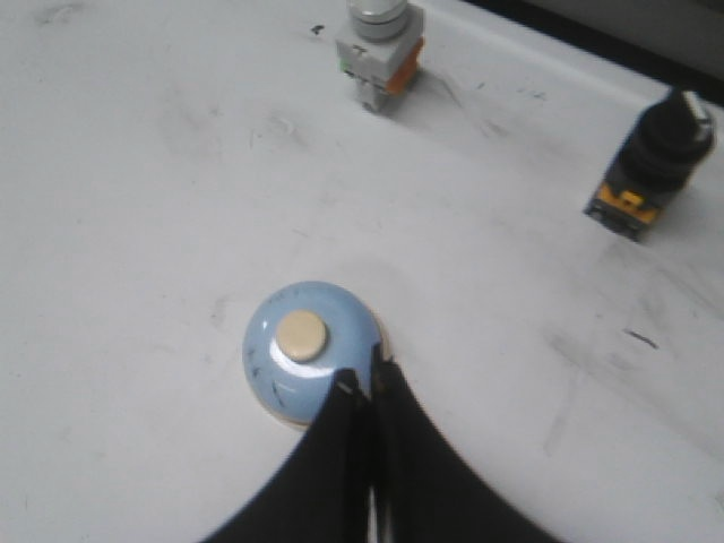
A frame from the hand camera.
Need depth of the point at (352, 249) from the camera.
That's 25.1 centimeters.
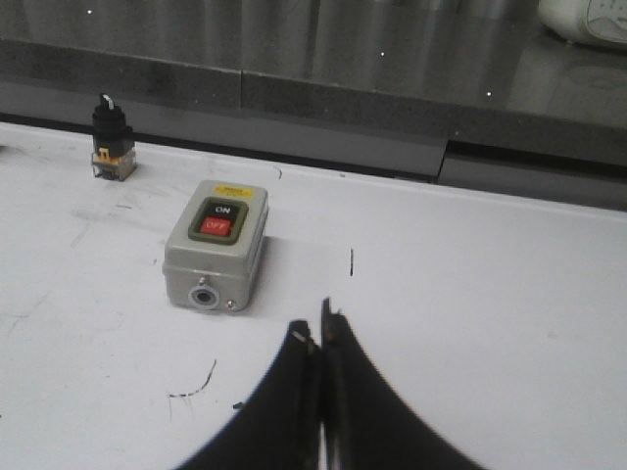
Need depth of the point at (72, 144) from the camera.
That's 50.9 centimeters.
